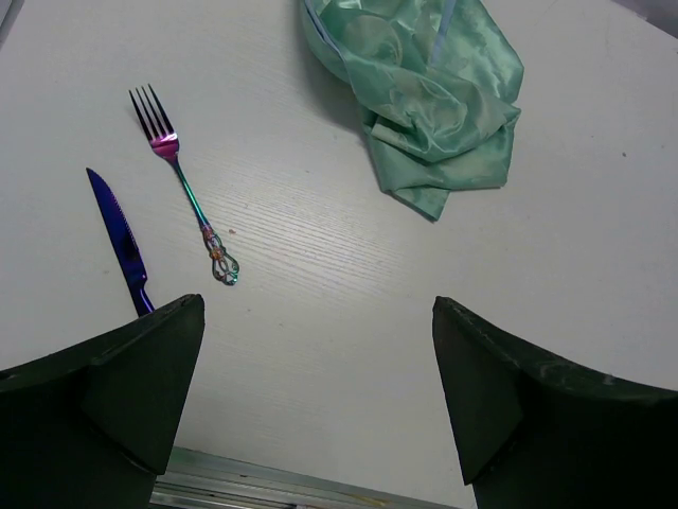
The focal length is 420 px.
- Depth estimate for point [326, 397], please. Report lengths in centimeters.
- Roughly 42.1 cm.
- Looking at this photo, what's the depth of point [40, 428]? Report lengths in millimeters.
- That's 68 mm.
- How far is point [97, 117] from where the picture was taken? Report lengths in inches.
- Roughly 15.5 in.
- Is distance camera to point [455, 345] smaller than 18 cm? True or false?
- True
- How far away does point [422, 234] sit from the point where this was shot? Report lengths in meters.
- Somewhere near 0.467 m.
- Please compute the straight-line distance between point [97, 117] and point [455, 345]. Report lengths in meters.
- Best guess: 0.409 m.
